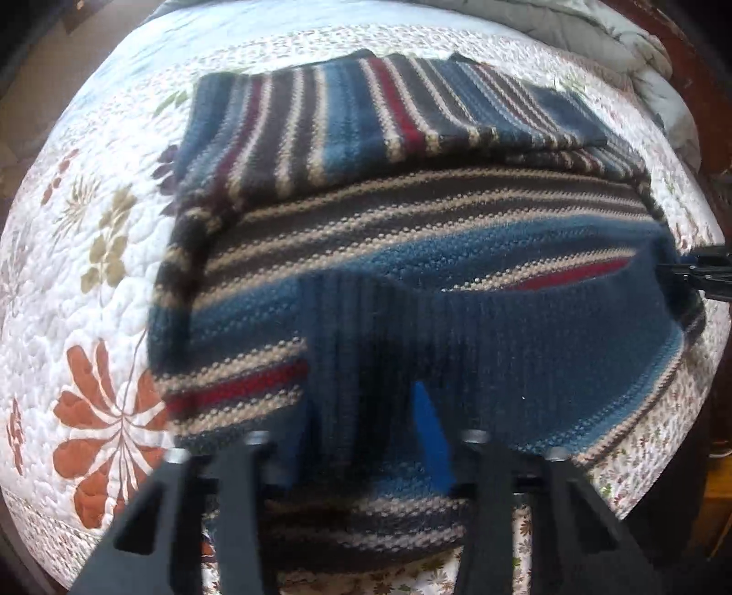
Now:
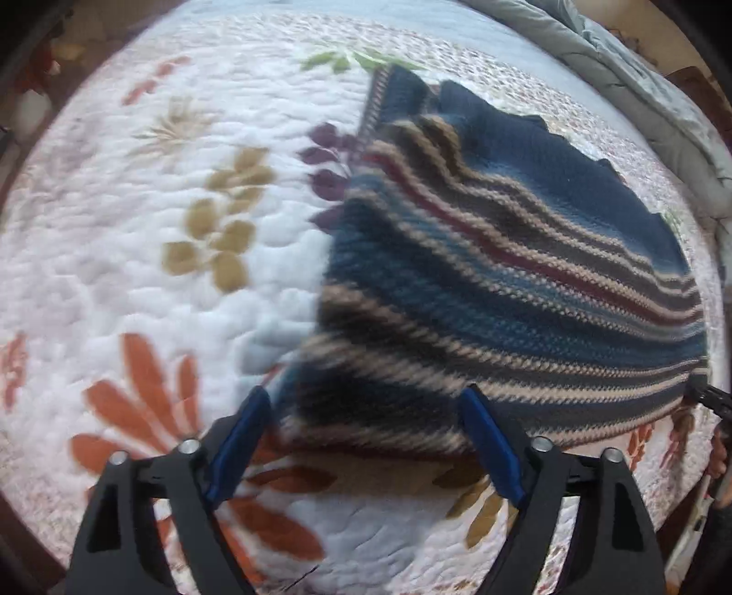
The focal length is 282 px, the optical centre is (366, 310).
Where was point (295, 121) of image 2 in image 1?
[149, 156]
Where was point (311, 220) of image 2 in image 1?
[162, 213]
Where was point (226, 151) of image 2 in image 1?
[108, 199]
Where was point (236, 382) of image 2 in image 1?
[127, 343]
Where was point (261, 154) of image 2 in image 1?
[128, 189]
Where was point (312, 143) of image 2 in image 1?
[160, 164]
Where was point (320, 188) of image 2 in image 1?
[166, 190]
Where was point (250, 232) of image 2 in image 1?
[124, 241]
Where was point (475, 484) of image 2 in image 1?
hidden
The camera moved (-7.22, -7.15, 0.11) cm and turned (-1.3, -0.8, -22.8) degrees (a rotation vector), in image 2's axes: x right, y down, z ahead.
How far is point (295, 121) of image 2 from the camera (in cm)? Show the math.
Match in image 1: (149, 156)
Lens distortion: too large to triangulate
Depth by eye ≈ 16.3 cm
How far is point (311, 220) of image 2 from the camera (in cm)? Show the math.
Match in image 1: (162, 213)
Lens distortion: too large to triangulate
Depth by eye ≈ 14.7 cm
